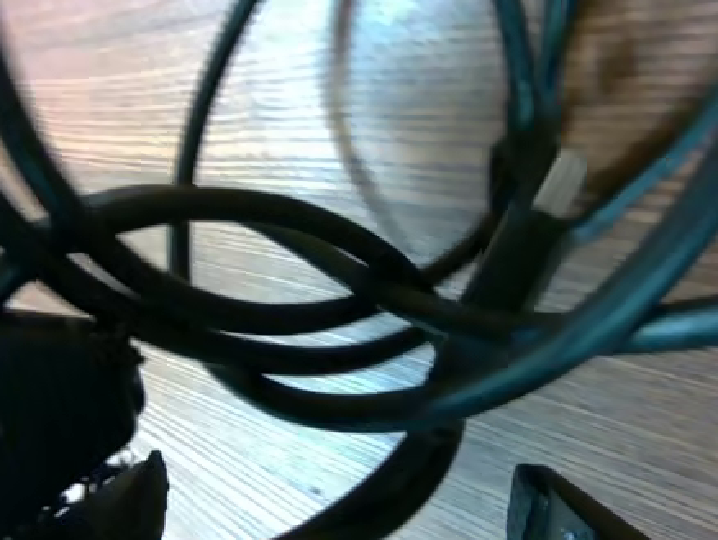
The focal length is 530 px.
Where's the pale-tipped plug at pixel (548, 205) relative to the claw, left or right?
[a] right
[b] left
a
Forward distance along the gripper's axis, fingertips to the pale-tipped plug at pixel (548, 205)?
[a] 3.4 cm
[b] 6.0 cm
a
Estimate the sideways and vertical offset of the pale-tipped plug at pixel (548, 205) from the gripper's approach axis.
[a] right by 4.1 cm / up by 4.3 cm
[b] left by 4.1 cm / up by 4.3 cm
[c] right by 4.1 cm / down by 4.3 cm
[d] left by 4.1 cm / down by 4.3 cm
a
